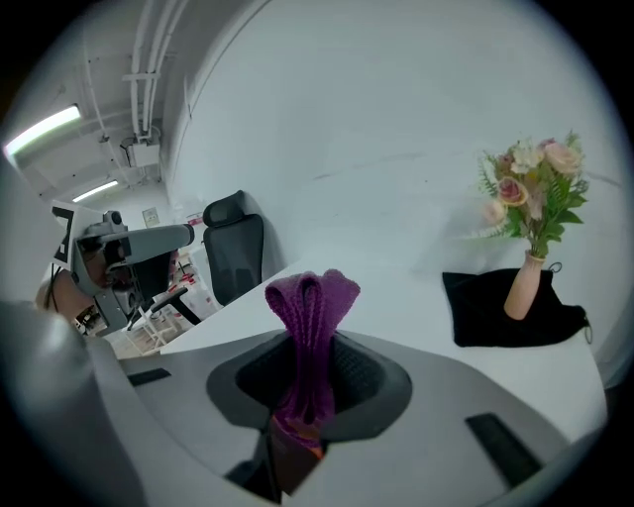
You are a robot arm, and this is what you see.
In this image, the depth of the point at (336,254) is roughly 21.7 inches.
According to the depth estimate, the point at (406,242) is 15.0 inches from the camera.
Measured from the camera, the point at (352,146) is 14.0 inches away.
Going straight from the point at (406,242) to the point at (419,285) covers 4.9 inches.
